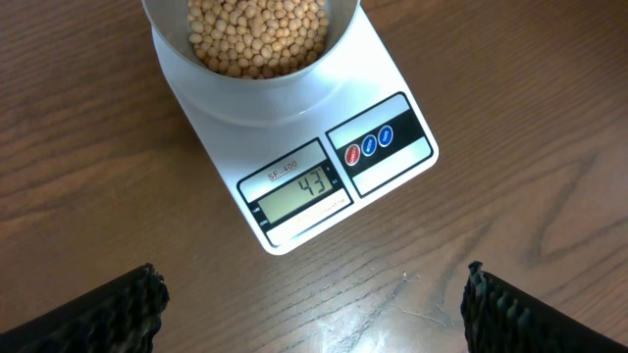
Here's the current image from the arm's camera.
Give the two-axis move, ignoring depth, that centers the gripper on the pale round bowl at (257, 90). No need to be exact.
left by 4 centimetres, then up by 3 centimetres

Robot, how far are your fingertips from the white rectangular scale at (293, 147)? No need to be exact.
14 centimetres

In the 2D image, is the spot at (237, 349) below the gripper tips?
yes

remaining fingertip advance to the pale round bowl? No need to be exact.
13 centimetres

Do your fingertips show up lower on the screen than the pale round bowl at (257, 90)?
yes

